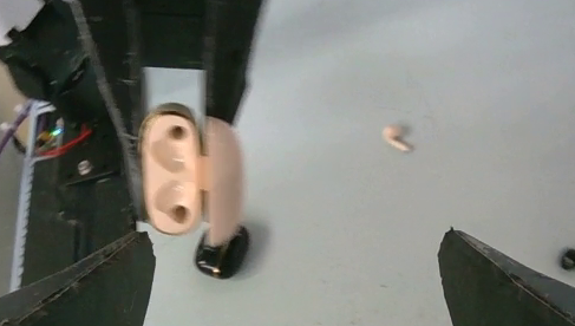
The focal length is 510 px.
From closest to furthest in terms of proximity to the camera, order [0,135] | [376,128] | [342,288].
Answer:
1. [342,288]
2. [376,128]
3. [0,135]

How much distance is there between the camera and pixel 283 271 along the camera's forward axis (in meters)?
0.451

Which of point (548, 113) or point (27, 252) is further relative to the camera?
point (27, 252)

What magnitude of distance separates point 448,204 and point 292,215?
0.467ft

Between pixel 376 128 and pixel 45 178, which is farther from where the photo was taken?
pixel 45 178

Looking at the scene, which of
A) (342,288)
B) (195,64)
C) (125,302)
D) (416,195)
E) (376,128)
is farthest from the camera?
(376,128)

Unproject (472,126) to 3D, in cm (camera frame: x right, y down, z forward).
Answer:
(17.8, -3.4, 48.3)

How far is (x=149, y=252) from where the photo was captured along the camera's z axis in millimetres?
145

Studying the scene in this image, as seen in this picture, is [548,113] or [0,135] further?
[0,135]

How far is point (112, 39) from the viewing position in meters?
0.191

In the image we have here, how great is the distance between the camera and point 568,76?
490 mm

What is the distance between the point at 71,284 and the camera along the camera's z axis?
0.100 meters

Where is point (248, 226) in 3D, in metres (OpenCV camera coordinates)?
(-0.037, 0.060, 0.482)

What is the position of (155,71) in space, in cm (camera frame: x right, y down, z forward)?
(-15.7, -10.8, 61.1)

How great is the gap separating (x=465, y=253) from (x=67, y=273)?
9.3 cm

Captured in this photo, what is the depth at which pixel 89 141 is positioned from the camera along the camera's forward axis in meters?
0.566

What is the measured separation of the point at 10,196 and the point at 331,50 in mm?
389

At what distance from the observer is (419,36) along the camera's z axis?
555 mm

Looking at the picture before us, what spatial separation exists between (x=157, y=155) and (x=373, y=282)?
0.916 feet

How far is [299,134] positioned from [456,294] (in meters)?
0.397

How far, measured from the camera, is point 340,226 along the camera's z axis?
0.461m

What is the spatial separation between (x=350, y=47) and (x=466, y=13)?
0.434ft

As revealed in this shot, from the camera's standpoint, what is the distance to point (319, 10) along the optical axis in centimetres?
60.8
